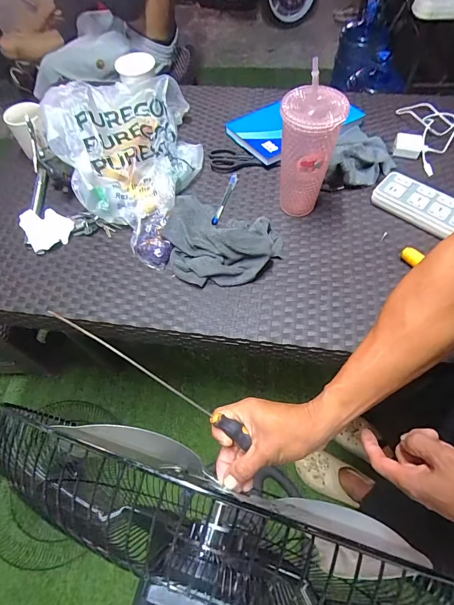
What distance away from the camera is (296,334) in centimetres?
55.6

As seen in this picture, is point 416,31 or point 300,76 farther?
point 300,76

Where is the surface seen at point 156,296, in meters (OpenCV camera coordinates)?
(-0.126, -0.010, 0.606)

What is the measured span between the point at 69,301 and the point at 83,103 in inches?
16.12

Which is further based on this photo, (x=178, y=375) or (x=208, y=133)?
(x=178, y=375)

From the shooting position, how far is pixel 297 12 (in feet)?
7.383

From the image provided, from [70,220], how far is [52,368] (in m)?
0.779

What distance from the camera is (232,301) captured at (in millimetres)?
595

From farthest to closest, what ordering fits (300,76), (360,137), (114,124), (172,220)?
(300,76)
(360,137)
(114,124)
(172,220)

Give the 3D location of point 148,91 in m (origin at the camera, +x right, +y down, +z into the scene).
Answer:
(-0.164, -0.441, 0.711)

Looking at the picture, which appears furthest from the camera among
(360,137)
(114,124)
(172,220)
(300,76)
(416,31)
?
(300,76)

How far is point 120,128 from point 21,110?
21.7 centimetres

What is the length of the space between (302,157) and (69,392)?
1.076 metres

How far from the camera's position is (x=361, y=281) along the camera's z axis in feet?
1.979

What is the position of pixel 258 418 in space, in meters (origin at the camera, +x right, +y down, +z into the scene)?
(0.034, 0.122, 0.360)

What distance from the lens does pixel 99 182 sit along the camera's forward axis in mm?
666

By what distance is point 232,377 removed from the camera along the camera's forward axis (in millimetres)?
1246

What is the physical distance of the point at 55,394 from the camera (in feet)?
3.889

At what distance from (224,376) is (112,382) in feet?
1.327

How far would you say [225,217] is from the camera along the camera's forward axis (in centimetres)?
68.8

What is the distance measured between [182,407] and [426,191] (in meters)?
0.966

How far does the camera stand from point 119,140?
690mm

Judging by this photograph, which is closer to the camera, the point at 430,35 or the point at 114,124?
the point at 114,124
